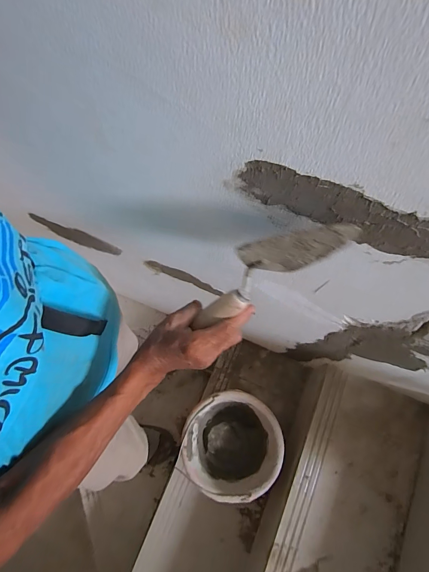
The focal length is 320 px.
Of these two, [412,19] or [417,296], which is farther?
[417,296]

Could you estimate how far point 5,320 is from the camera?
0.874ft

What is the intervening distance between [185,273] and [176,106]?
428mm

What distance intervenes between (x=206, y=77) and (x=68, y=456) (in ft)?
1.289

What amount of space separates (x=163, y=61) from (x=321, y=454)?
87.4cm

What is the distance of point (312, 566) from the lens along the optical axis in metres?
0.747

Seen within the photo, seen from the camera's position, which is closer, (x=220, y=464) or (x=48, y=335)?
(x=48, y=335)

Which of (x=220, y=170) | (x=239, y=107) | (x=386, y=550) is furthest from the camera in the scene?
(x=386, y=550)

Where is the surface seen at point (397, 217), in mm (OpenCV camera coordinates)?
(155, -58, 275)

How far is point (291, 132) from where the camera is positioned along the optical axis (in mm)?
240

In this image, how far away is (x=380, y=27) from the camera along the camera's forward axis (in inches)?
6.36

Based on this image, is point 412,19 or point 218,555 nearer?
point 412,19

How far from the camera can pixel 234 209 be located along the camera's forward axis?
37.2 cm

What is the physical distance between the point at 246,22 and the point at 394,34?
3.12 inches

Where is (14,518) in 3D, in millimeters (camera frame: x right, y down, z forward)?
(-196, 228, 318)

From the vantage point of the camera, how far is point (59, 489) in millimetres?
352

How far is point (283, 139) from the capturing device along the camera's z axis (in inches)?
9.85

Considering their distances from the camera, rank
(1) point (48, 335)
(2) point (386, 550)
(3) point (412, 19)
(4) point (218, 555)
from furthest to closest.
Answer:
1. (4) point (218, 555)
2. (2) point (386, 550)
3. (1) point (48, 335)
4. (3) point (412, 19)

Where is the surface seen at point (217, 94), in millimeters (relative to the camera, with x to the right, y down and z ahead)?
(2, -139, 235)

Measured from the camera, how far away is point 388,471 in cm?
81.5

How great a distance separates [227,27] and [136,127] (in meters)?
0.138

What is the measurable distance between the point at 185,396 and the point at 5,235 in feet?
3.398

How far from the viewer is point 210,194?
363 millimetres
